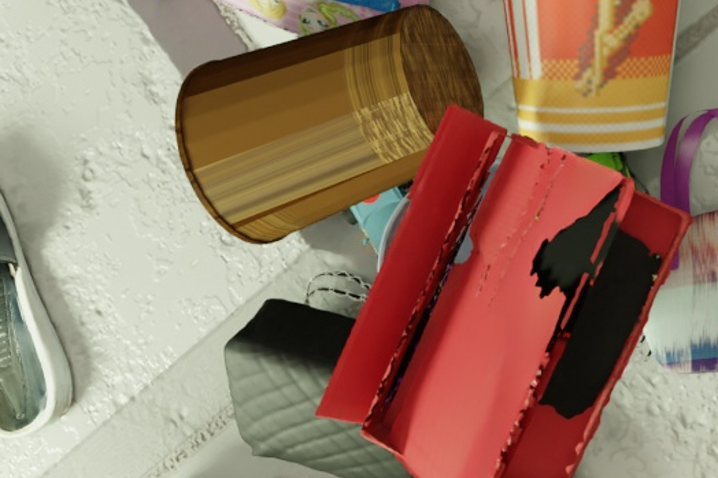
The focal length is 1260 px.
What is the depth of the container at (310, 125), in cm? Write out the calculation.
Endpoints: (183, 168), (479, 86)
Physical size ≈ 20.5 cm
Size in pixels = sqrt((479 - 183)^2 + (168 - 86)^2) = 307 px
Depth = focal length * physical size / size in pixels = 1260 * 20.5 / 307 = 84.1 cm
